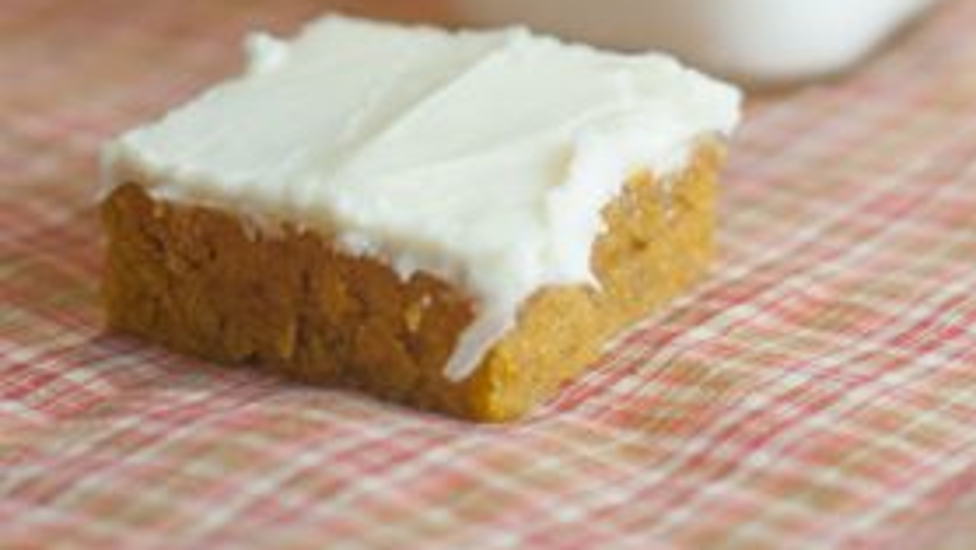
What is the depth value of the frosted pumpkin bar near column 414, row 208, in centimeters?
Looks like 39.5 cm.

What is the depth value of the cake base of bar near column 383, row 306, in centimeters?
Looks like 39.5 cm.

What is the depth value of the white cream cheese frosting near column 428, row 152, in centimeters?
Looks like 40.6 cm.

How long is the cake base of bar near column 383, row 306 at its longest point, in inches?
2.6 in or so.

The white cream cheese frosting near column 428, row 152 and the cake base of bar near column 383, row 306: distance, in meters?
Approximately 0.020 m.

